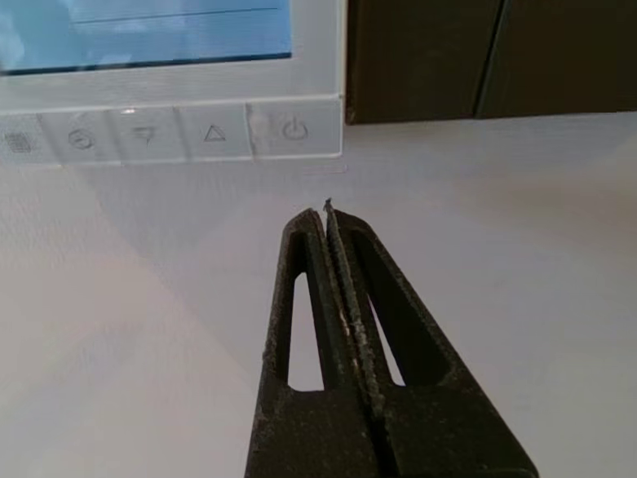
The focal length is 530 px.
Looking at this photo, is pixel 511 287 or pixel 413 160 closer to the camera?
pixel 413 160

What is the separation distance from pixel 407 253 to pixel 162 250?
0.081m

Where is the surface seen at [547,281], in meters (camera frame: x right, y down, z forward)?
(0.076, 0.015, 0.187)

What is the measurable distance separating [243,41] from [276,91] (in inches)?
0.50

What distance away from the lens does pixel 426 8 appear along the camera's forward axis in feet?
0.356

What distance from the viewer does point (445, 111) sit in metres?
0.126

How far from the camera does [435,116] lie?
5.00 inches

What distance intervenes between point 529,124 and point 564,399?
0.482 feet

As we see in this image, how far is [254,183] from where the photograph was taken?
0.155 meters

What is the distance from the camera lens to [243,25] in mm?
103

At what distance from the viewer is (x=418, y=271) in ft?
0.593

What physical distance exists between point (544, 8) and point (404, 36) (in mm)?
27

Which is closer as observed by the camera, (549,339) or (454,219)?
(454,219)

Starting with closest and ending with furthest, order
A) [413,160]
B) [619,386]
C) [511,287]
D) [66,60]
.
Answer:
[66,60], [413,160], [511,287], [619,386]

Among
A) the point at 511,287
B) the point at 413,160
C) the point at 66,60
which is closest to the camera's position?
the point at 66,60

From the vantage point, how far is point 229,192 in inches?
6.20

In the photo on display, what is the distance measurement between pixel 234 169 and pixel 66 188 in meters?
0.054

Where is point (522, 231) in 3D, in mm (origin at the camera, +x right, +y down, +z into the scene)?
(62, -2, 171)

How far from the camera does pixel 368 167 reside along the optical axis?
0.498 feet

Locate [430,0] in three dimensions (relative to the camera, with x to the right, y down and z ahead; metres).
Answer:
(0.021, -0.047, 0.107)

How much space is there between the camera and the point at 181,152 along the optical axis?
0.404ft
